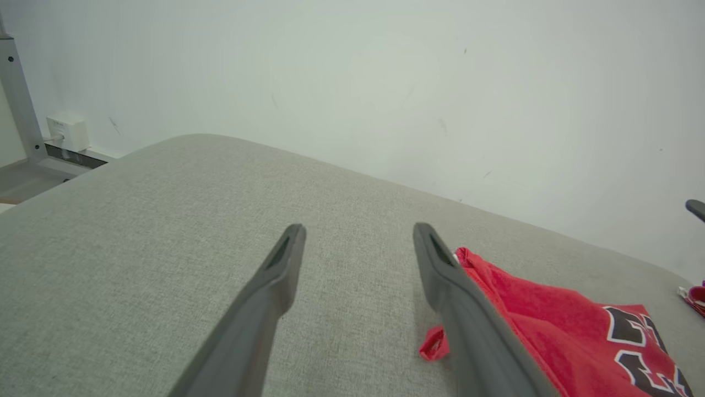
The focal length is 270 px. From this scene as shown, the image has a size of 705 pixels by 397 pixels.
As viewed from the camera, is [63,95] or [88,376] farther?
[63,95]

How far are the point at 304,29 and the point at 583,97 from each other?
2.179 ft

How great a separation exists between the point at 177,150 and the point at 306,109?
1.214ft

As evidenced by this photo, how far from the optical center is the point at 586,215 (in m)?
0.732

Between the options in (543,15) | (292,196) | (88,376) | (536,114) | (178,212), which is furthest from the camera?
(536,114)

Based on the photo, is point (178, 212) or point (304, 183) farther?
point (304, 183)

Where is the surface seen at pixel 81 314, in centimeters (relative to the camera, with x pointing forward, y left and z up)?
(16.7, 17.9, -6.8)

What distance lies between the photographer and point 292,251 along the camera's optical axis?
90 mm

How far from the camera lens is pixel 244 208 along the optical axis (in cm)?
29.0

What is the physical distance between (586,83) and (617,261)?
1.365 ft

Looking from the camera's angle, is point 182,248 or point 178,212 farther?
point 178,212

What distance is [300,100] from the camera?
0.674 m

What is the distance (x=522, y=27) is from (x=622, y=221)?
0.606m

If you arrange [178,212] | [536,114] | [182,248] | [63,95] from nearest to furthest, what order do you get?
[182,248], [178,212], [536,114], [63,95]

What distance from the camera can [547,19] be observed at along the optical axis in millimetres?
546

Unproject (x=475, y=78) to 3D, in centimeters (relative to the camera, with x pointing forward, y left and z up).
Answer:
(61.2, -28.2, 30.6)

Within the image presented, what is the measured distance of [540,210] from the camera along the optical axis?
0.739 m

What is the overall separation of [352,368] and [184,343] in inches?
4.42

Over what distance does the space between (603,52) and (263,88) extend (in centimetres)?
78.8

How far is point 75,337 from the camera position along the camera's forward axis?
0.514 ft

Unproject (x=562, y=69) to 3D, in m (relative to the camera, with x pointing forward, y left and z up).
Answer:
(0.584, -0.472, 0.319)

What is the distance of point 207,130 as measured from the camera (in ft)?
2.430

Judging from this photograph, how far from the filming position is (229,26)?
2.008 feet
